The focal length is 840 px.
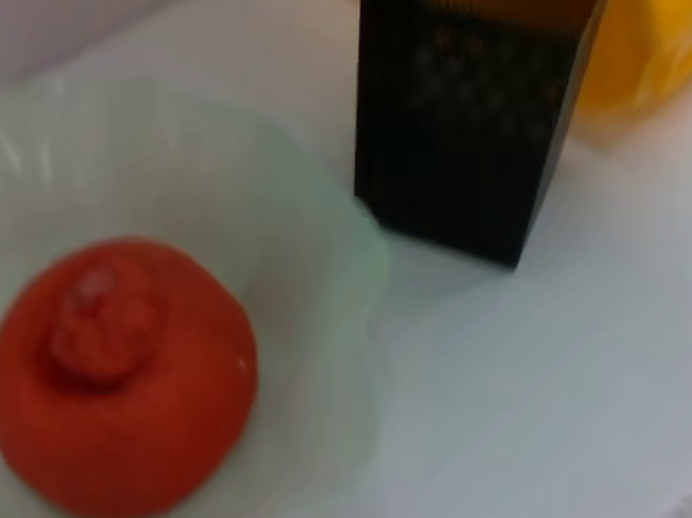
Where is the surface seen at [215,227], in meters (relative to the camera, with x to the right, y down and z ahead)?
(-0.051, -0.012, 0.329)

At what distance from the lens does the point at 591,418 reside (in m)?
0.301

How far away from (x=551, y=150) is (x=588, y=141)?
10.0 cm

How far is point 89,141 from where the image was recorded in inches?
12.82

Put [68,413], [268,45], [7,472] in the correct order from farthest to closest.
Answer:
[268,45], [7,472], [68,413]

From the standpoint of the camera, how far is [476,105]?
283mm

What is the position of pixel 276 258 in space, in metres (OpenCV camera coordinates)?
(-0.026, 0.000, 0.314)

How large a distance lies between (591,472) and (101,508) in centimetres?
16.1

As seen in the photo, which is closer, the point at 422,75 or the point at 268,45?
the point at 422,75

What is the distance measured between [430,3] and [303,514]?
0.553 ft

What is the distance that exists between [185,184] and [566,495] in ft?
0.588

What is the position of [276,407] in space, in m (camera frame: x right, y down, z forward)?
(-0.024, 0.053, 0.296)

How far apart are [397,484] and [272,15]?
25.7cm

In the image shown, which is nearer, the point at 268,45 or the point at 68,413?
the point at 68,413

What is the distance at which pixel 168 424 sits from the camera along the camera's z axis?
255 mm

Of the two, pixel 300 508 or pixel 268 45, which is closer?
pixel 300 508

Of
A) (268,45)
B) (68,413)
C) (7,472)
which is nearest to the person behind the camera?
(68,413)

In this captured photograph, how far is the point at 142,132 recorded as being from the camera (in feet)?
1.067

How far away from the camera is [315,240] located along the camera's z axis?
0.298 metres

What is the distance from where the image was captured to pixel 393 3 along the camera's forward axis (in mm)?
267

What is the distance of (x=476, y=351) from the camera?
318 millimetres

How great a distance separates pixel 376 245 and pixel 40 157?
5.48 inches

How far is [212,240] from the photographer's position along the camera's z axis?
0.330m
